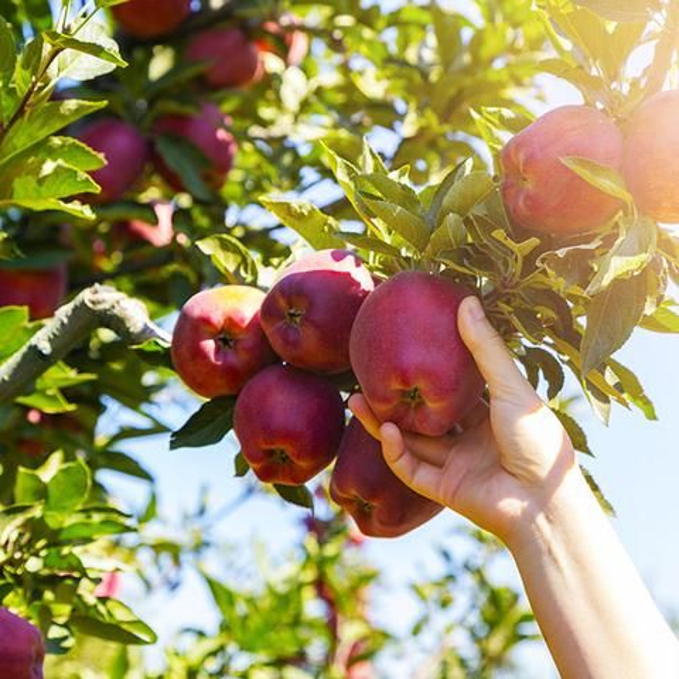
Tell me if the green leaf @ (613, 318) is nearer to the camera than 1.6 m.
yes
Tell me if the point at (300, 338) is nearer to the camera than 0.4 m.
no
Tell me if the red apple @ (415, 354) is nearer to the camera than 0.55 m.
no
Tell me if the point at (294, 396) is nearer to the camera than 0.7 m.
no
